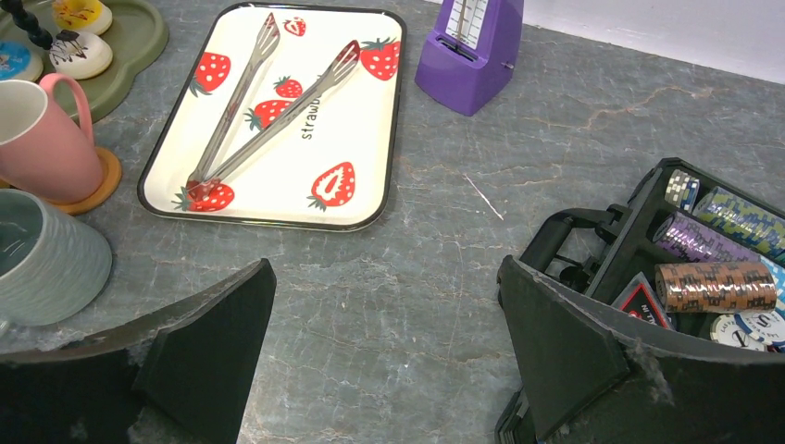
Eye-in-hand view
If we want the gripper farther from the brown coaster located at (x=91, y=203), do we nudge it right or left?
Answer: right
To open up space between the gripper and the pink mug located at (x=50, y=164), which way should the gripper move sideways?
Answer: right
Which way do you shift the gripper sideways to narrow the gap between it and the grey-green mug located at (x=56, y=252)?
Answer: left
